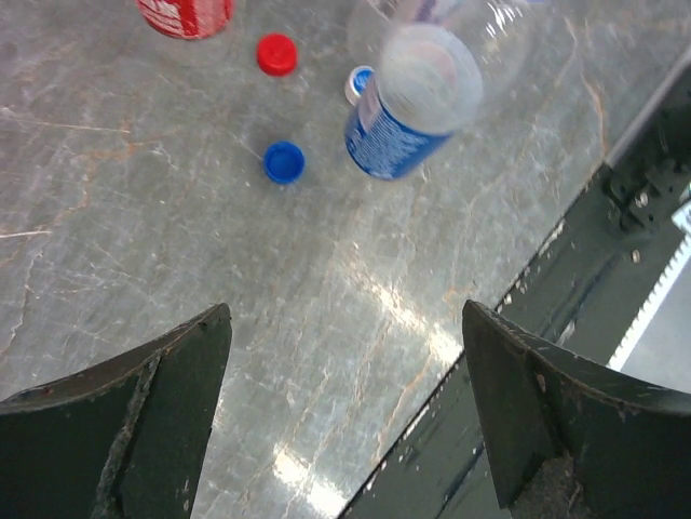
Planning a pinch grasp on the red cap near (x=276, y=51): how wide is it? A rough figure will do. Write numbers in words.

Thirty millimetres.

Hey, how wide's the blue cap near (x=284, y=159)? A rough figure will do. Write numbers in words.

Thirty-two millimetres.

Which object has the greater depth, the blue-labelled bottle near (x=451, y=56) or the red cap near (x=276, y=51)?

The red cap.

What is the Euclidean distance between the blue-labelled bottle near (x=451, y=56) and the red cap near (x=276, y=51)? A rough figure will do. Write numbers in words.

One hundred eighty-one millimetres.

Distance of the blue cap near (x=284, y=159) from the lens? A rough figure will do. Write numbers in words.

Three hundred twenty-seven millimetres.

